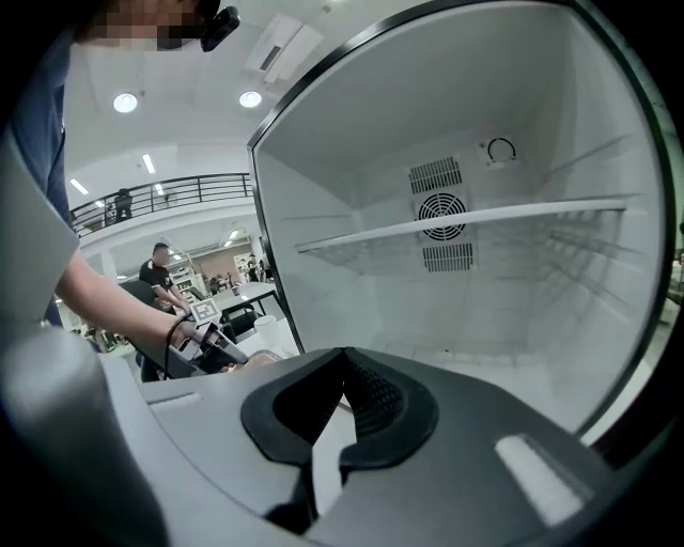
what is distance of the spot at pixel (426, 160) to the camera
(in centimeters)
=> around 23.0 cm
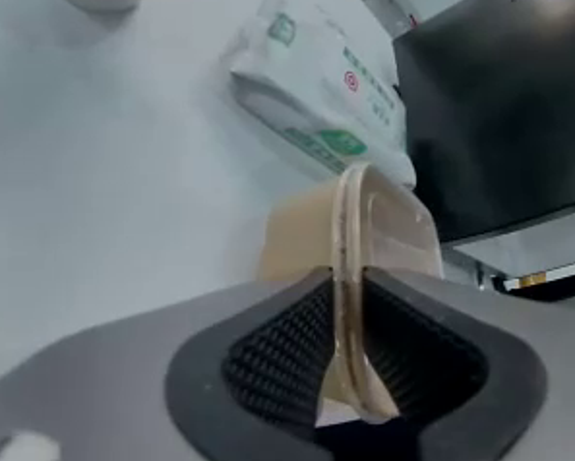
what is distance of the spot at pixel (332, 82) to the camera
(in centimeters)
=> around 18.6 cm
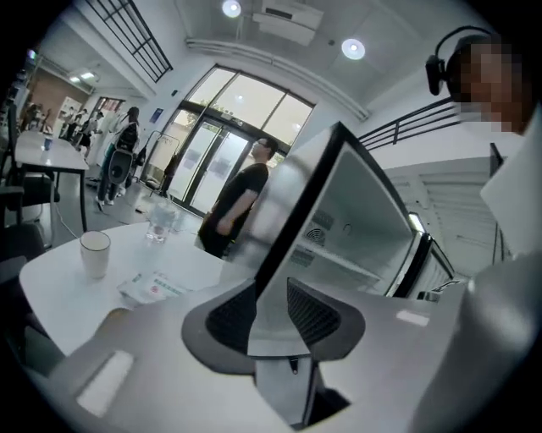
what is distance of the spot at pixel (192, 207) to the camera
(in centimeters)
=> around 305.3 cm
